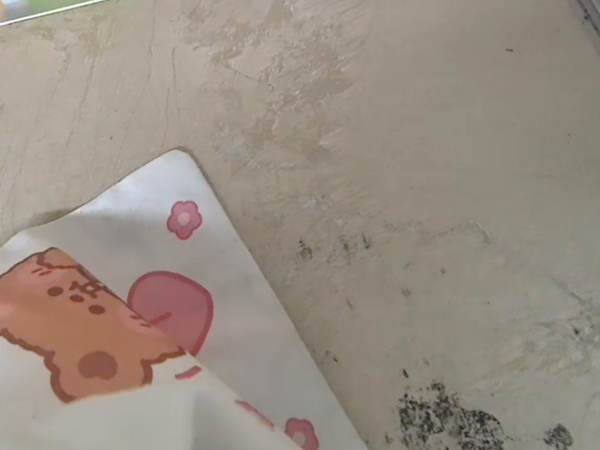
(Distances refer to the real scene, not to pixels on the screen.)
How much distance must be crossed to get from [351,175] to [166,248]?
4.79 inches

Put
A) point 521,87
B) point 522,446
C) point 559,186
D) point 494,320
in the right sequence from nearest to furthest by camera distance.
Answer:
1. point 522,446
2. point 494,320
3. point 559,186
4. point 521,87

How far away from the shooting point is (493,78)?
1.285 ft

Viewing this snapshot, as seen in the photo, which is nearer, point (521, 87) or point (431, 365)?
point (431, 365)

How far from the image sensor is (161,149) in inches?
14.31

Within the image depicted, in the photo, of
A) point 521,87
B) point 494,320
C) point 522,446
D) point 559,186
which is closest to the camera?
point 522,446

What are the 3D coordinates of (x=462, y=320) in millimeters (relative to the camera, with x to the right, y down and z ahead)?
(80, 46, 332)

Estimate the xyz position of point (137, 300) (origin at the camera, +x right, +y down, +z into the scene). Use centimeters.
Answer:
(-9.8, 4.2, 32.4)

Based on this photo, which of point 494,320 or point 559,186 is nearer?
point 494,320

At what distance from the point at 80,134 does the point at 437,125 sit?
0.235m

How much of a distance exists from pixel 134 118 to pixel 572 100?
275mm

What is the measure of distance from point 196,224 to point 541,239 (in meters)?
0.192

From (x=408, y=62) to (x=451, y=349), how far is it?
17.6cm

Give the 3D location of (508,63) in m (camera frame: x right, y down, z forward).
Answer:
(0.127, -0.098, 0.396)

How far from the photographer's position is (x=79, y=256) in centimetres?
33.2

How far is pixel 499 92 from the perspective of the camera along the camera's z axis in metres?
0.387

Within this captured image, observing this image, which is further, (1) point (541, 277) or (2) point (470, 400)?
(1) point (541, 277)

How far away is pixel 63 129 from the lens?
0.366m

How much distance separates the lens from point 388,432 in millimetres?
308

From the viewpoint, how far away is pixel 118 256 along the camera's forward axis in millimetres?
333

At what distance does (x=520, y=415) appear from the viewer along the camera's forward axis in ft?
1.037

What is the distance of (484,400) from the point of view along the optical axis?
31.7 cm
